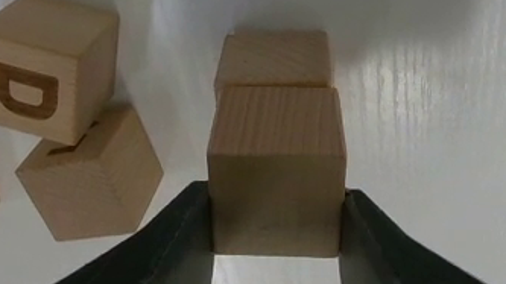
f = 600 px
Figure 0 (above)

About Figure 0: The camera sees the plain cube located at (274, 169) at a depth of 13 centimetres.
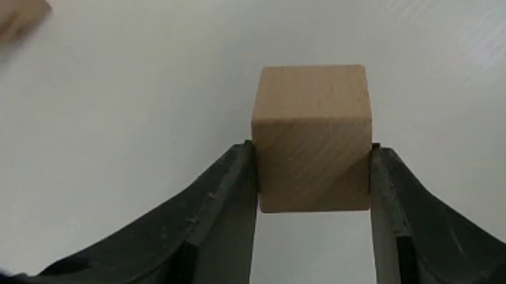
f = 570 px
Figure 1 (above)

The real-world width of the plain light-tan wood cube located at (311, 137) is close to 3 centimetres.
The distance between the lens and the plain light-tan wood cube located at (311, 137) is 14 centimetres.
